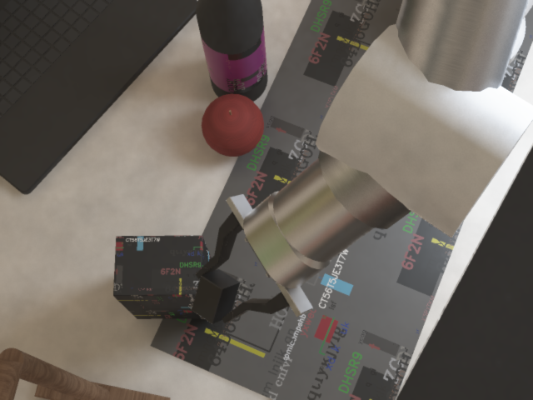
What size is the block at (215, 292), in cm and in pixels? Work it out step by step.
Physical span: about 4.5 cm
Edge pixels: (207, 320), (222, 272)
Span in pixels = sqrt((222 - 207)^2 + (320 - 272)^2) = 50 px
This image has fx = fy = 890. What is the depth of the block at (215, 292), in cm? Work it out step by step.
Distance = focal length * physical span / span in pixels = 890 * 4.5 / 50 = 80.1 cm
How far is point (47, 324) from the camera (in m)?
1.10
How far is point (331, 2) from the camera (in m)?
1.22
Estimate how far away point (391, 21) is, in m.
1.21
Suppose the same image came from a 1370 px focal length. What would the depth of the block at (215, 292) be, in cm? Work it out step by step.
Distance = focal length * physical span / span in pixels = 1370 * 4.5 / 50 = 123.3 cm
